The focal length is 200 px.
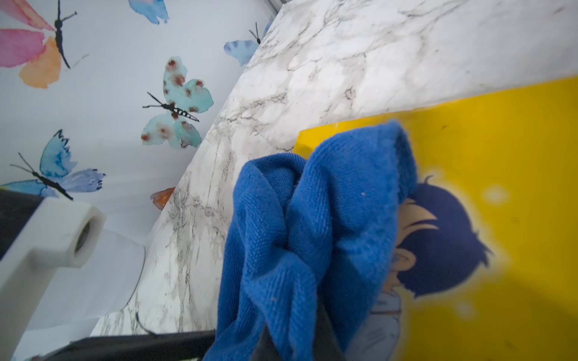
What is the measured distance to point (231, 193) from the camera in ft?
0.734

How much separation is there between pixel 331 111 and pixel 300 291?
141 mm

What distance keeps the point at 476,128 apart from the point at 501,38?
0.069 m

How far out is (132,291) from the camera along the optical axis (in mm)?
289

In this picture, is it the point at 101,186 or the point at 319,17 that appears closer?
the point at 319,17

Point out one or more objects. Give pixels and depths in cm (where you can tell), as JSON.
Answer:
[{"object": "crumpled blue cloth", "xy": [312, 224]}, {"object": "cartoon boy", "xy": [444, 250], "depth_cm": 7.9}]

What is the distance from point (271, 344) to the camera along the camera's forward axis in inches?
2.43

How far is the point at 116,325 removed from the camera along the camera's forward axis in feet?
0.944

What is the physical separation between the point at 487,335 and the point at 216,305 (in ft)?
0.566

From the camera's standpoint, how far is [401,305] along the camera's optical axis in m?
0.082

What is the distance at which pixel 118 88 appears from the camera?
0.322 meters

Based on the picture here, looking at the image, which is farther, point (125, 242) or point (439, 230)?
point (125, 242)

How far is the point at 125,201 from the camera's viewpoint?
1.228ft

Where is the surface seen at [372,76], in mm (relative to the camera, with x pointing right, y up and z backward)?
(64, 75, -157)

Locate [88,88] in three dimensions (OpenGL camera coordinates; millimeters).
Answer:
(-304, 126, -303)

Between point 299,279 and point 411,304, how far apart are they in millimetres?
48

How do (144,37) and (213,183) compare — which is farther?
(144,37)

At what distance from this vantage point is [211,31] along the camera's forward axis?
36.4cm
